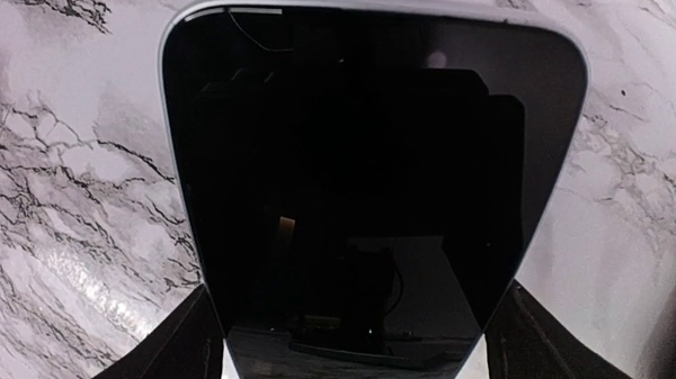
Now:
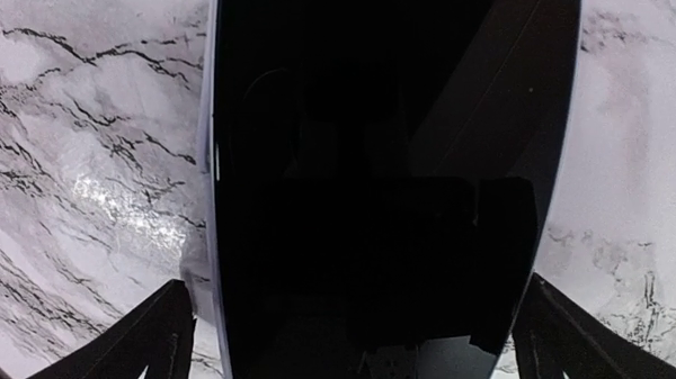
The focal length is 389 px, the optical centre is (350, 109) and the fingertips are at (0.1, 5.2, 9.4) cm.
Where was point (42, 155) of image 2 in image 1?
[117, 235]
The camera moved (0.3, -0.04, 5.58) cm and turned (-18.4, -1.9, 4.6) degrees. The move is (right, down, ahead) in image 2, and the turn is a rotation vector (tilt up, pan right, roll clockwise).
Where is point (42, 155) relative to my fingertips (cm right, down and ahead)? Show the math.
Same point in image 1: (117, 235)
Lens distortion: too large to triangulate
Estimated depth ≈ 8.6 cm
Right of the camera ≈ -8.8 cm
Down from the camera ≈ 1.3 cm
From the fingertips = (right, down, depth) − fingertips = (-8.8, 1.3, 8.6) − (0.1, 5.2, 9.4) = (-8.9, -3.9, -0.8) cm
Between the fingers? no
